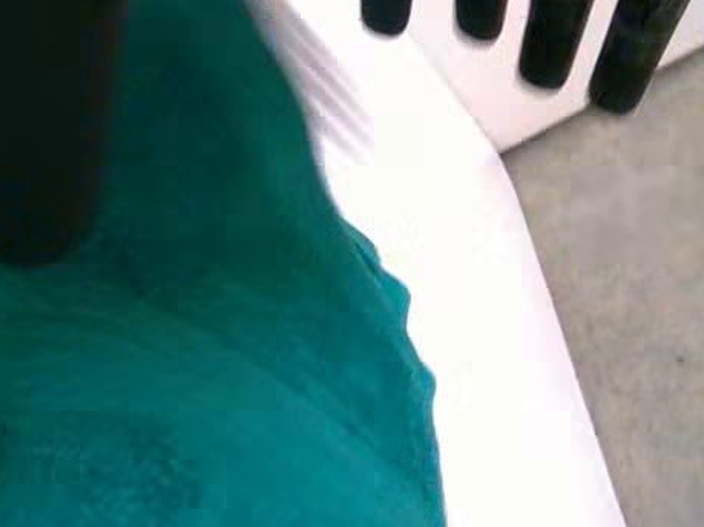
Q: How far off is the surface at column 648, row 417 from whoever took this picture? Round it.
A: About 0.57m from the camera.
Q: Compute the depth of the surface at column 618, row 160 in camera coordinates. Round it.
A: About 0.72m from the camera.
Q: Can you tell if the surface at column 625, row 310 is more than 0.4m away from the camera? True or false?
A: true
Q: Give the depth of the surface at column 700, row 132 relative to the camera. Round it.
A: It's about 0.67m away.
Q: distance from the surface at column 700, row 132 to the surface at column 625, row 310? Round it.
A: It comes to 0.23m.
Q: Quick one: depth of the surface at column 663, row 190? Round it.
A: Around 0.67m.
